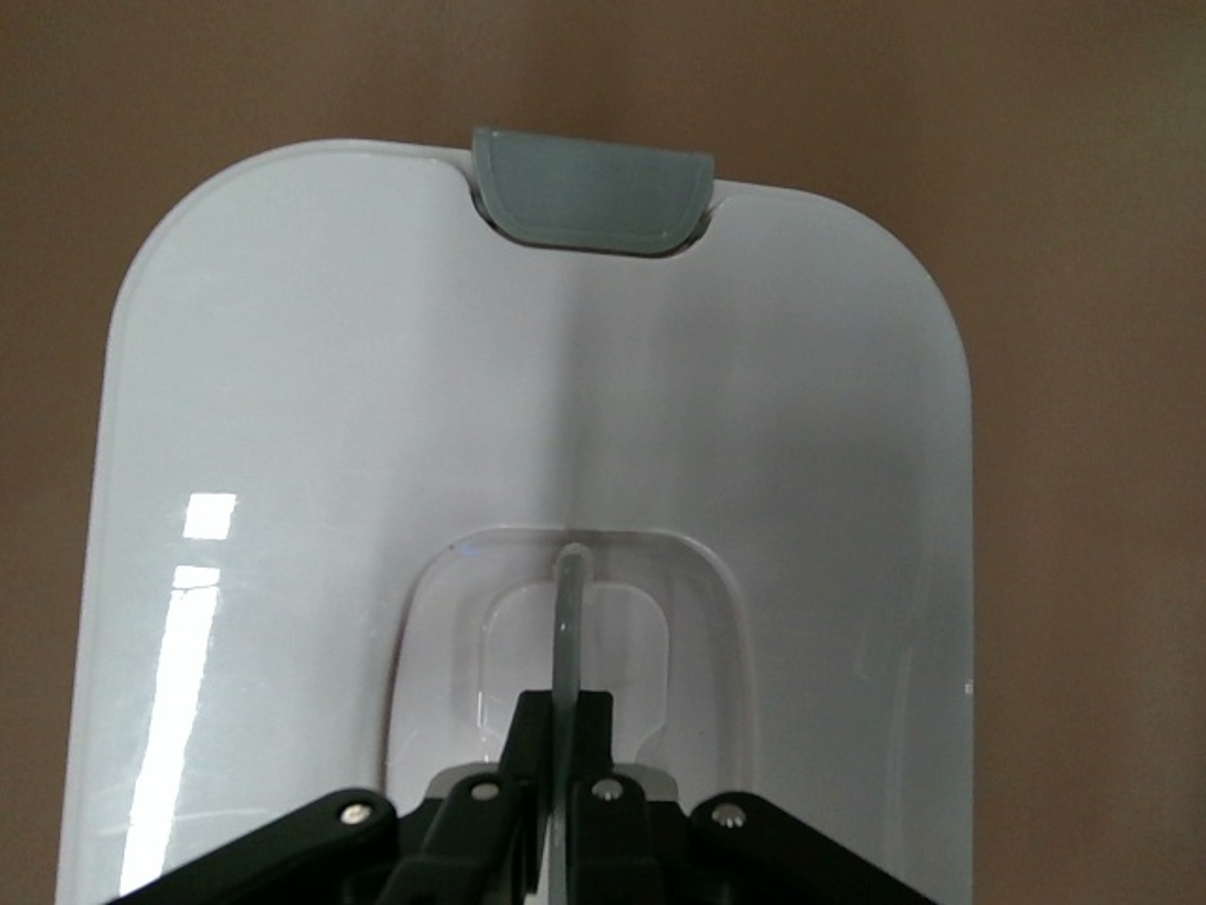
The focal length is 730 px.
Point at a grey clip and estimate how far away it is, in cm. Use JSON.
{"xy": [594, 185], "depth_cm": 20.9}
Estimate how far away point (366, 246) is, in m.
0.202
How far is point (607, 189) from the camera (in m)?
0.209
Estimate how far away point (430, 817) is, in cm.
11.9
